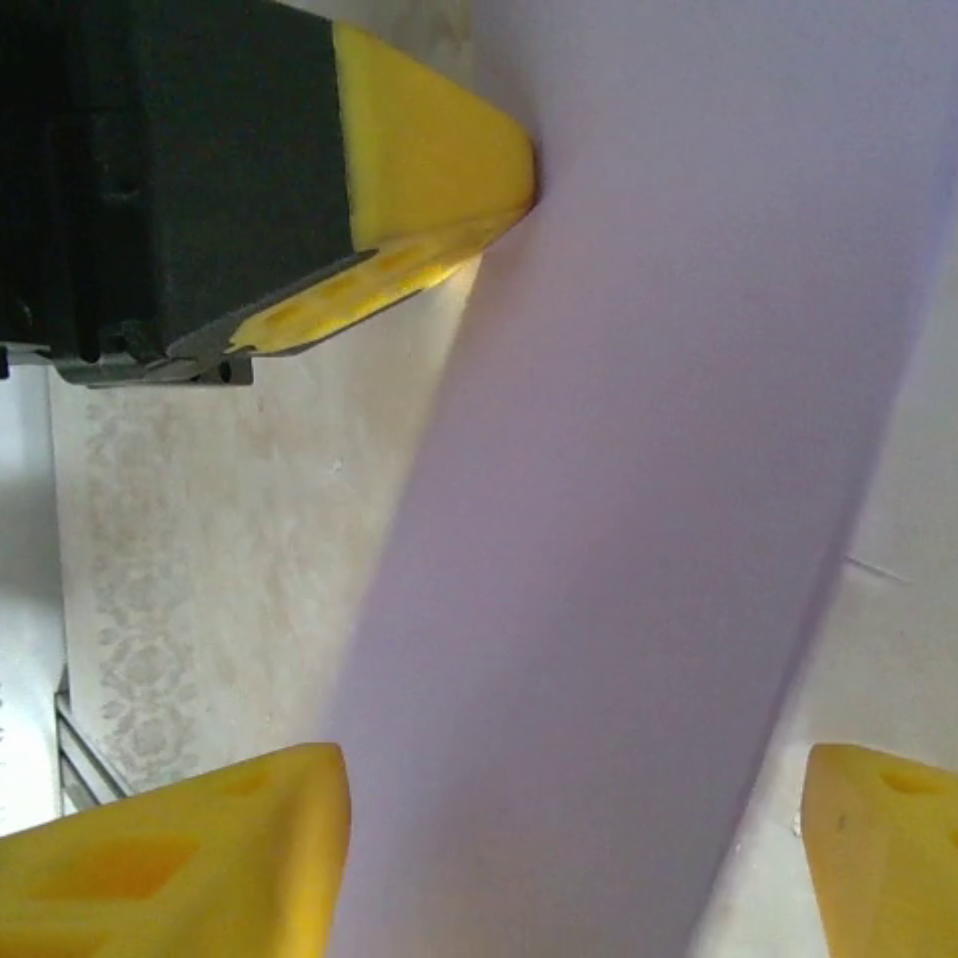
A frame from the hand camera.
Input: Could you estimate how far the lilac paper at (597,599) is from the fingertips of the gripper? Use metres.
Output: about 0.053 metres
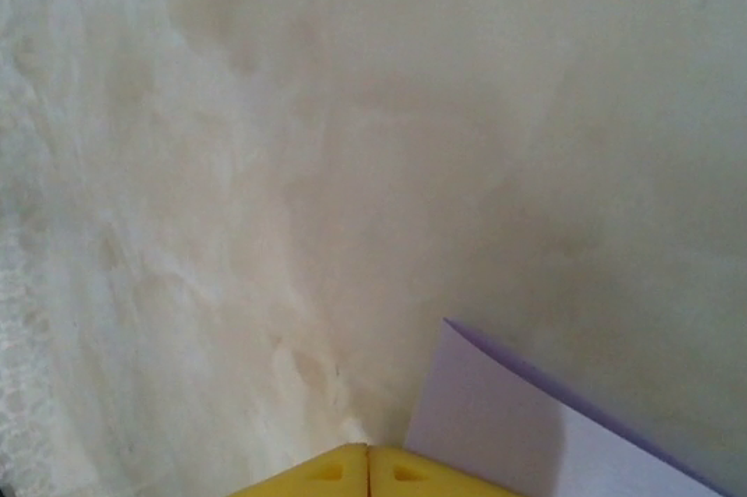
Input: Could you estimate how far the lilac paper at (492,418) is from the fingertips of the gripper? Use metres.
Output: about 0.028 metres
